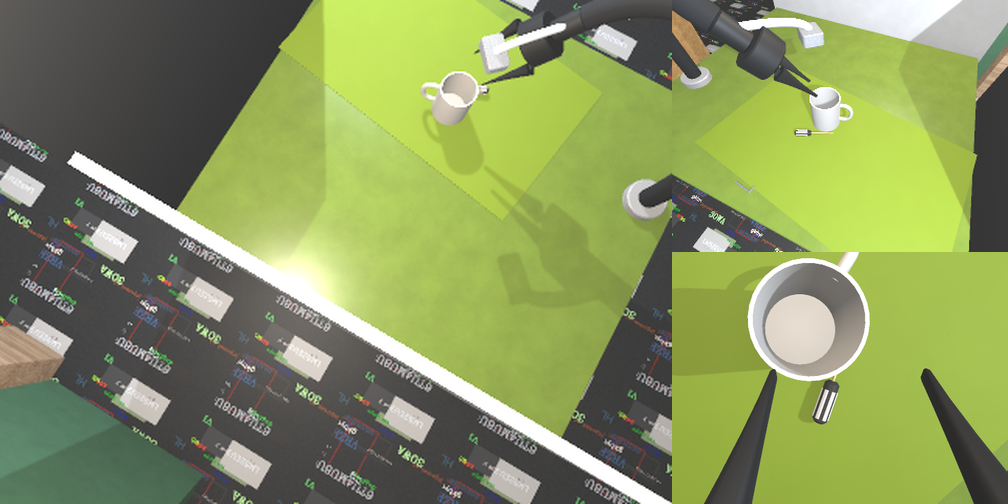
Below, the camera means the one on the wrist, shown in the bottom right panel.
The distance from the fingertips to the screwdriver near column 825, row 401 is 5.5 in.
